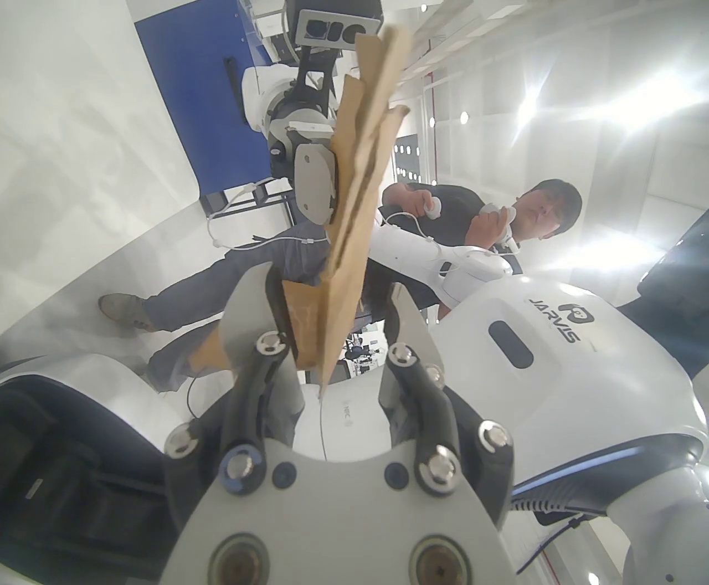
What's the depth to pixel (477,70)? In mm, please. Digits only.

5376

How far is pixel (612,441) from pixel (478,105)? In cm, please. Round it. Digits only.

735

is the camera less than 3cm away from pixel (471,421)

No

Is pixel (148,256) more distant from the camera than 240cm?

No

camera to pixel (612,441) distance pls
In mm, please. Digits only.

223

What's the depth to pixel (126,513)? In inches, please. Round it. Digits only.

20

